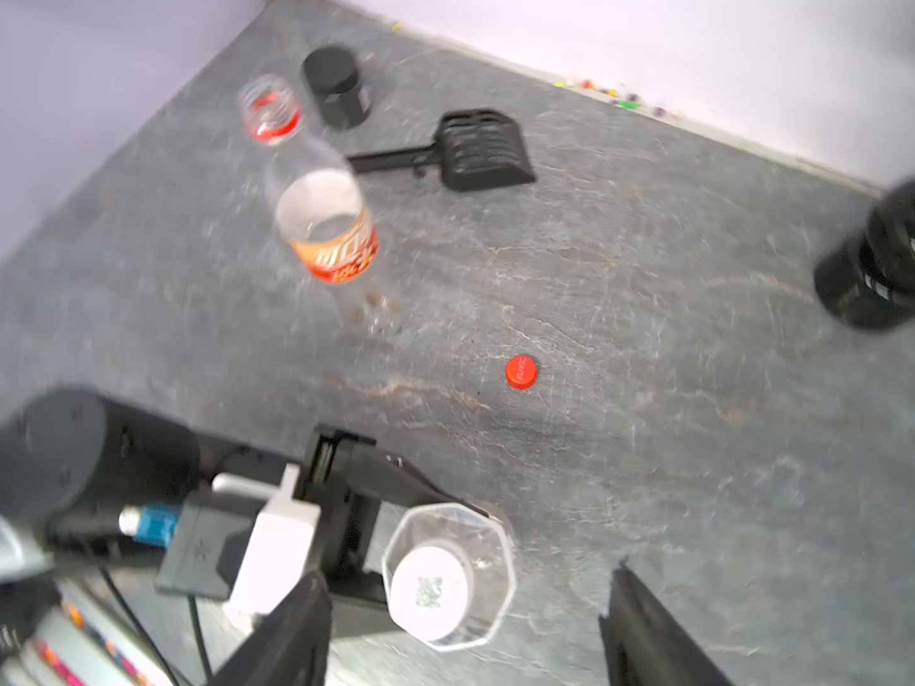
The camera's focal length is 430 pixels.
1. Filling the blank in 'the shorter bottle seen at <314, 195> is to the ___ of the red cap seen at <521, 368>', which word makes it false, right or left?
right
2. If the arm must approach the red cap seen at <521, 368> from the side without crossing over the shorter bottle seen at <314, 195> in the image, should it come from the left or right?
right
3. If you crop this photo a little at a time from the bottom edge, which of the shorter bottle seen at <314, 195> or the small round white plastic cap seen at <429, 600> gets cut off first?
the small round white plastic cap
